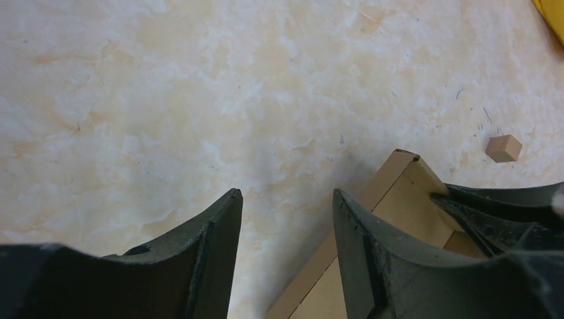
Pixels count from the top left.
A string stretched from pixel [186, 127] to pixel [488, 37] would measure 16.6 inches.
Checking pixel [380, 121] against pixel [197, 60], the one with less depth is pixel [197, 60].
Pixel [488, 37] is at a depth of 15.6 inches.
The photo places pixel [531, 66] at a depth of 16.6 inches.
From the viewpoint of this photo, pixel [102, 122] is 9.2 inches away.
Pixel [380, 121] and pixel [266, 165] are 5.6 inches apart.
From the viewpoint of this photo, pixel [266, 165] is 10.8 inches away.
